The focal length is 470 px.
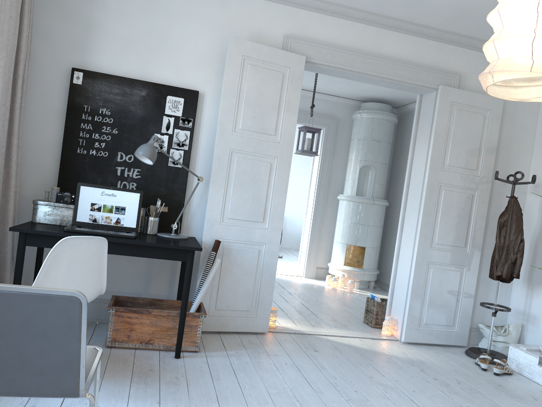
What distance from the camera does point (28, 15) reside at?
10.8 feet

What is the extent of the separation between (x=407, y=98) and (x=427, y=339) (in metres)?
3.69

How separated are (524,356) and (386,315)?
1.23 meters

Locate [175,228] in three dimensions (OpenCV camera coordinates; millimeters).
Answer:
(-715, 120, 3514)

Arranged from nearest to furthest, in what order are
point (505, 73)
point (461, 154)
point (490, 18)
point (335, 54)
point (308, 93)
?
point (505, 73) < point (490, 18) < point (335, 54) < point (461, 154) < point (308, 93)

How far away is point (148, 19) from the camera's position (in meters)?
3.66

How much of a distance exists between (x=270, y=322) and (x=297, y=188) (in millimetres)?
7389

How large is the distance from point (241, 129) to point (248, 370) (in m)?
1.82

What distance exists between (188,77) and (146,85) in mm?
335

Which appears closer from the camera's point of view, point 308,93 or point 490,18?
point 490,18

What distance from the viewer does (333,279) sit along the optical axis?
6563mm

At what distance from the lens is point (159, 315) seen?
322cm

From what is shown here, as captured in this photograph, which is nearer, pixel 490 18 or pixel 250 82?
pixel 490 18

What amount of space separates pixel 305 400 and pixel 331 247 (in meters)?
4.70

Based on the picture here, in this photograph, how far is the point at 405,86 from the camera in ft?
14.0

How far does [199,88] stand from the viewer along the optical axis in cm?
378

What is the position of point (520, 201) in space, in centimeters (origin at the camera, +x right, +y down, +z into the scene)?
(241, -10, 455)

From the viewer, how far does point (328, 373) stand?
3.24 meters

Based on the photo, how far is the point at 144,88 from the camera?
363cm

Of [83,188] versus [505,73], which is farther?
[83,188]

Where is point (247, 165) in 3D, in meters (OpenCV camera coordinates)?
(-0.19, -0.38, 3.77)

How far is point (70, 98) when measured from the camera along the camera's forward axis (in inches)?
138

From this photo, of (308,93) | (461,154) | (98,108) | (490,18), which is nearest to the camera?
(490,18)
